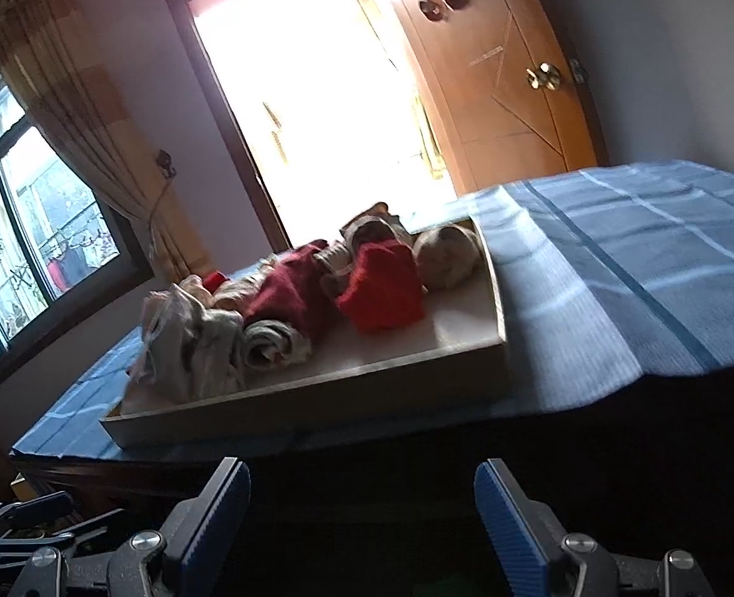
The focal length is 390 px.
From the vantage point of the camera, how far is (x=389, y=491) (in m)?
0.15

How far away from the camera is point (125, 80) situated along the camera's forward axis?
1.07 metres

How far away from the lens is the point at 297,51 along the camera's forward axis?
2.02 meters

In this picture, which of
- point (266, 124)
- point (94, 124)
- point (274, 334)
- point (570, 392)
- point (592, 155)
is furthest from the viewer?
point (266, 124)

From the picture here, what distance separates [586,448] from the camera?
12.3cm

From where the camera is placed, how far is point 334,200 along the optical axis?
7.569 feet

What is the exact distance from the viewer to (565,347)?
5.98 inches

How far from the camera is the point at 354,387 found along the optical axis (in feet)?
0.50

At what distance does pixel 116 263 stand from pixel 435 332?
59.29 inches

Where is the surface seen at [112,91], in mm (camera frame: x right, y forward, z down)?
(-917, 1046, -819)

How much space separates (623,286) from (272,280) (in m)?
0.24

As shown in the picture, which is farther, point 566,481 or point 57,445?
point 57,445

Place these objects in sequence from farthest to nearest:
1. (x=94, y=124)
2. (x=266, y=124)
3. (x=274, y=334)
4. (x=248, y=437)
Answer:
(x=266, y=124), (x=94, y=124), (x=274, y=334), (x=248, y=437)

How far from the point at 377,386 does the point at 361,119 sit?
96.91 inches

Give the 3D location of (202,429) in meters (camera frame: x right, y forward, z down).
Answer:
(-0.091, 0.188, 0.069)

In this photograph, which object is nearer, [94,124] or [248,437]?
[248,437]

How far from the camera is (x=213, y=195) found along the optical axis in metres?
1.27

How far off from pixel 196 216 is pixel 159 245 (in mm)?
172

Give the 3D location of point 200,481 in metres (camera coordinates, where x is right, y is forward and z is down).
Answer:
(-0.093, 0.181, 0.098)

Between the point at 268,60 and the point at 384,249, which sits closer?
the point at 384,249

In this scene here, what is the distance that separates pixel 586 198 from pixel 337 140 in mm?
2140

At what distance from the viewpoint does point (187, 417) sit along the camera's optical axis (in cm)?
18.7

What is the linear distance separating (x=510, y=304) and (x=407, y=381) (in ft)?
0.31
